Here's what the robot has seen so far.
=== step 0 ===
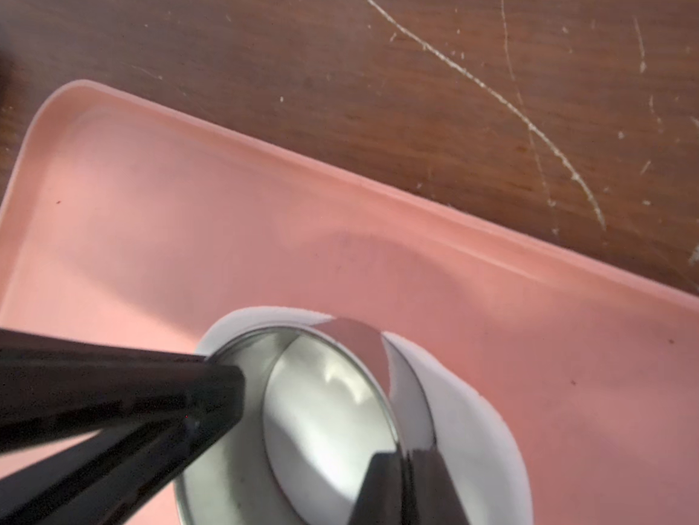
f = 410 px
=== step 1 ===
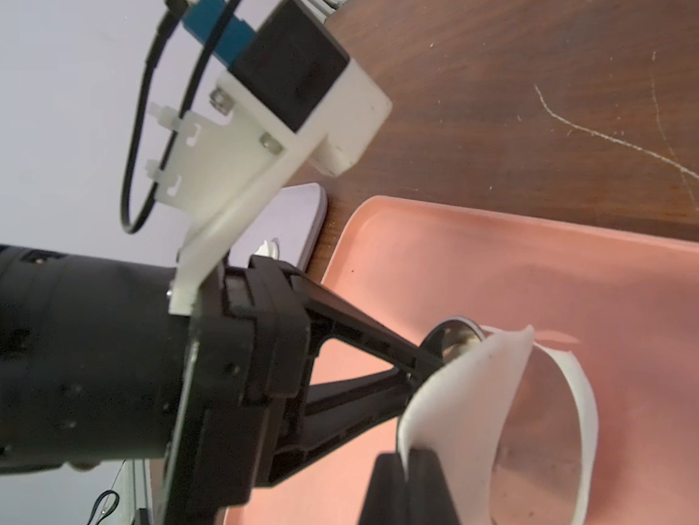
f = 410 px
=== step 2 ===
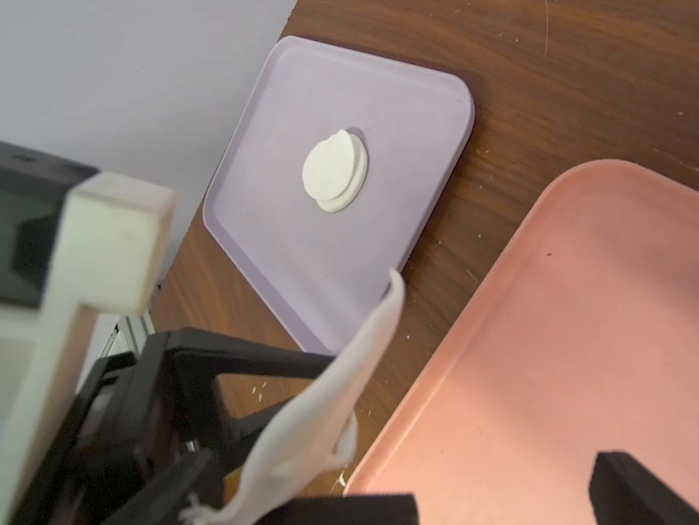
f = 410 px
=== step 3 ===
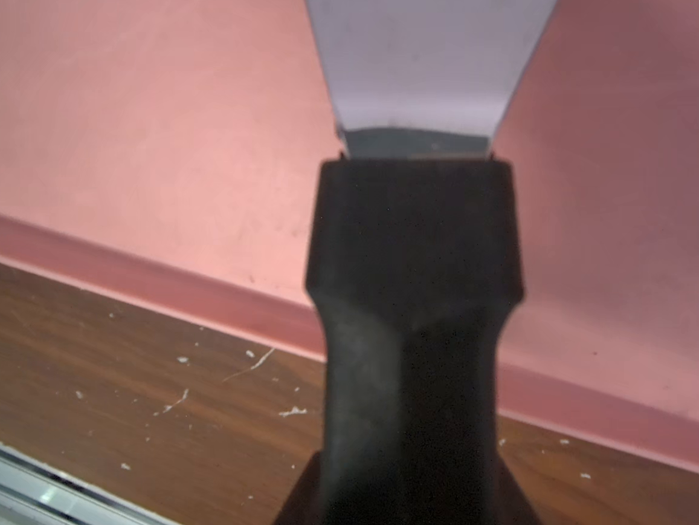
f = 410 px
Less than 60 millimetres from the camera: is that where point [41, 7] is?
No.
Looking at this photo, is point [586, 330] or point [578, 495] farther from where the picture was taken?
Point [578, 495].
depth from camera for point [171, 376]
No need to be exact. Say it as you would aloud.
One hundred seventy-six millimetres.
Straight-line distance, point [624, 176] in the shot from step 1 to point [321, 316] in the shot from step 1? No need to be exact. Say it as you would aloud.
One hundred forty-two millimetres.
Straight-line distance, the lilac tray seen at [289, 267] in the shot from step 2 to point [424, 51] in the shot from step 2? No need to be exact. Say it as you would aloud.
Two hundred eight millimetres.
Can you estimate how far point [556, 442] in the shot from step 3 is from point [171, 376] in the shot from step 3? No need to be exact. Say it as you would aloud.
One hundred fifty-one millimetres.
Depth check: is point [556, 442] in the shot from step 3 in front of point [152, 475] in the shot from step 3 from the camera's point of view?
Yes.
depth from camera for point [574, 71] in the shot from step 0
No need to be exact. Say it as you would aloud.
One hundred twenty-two millimetres.
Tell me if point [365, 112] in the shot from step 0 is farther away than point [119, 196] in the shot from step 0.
No.
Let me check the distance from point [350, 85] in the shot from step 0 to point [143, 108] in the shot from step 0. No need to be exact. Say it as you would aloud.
One hundred millimetres.
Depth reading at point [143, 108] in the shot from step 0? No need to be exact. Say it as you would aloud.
One hundred ninety millimetres.
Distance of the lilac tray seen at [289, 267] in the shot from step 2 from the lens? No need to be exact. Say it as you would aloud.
Three hundred seventy-seven millimetres.
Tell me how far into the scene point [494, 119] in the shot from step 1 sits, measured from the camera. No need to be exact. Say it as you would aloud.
Two hundred fifty-one millimetres.
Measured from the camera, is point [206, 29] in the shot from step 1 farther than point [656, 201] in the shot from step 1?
No.
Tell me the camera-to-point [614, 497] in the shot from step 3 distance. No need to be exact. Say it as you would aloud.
One hundred forty-three millimetres.
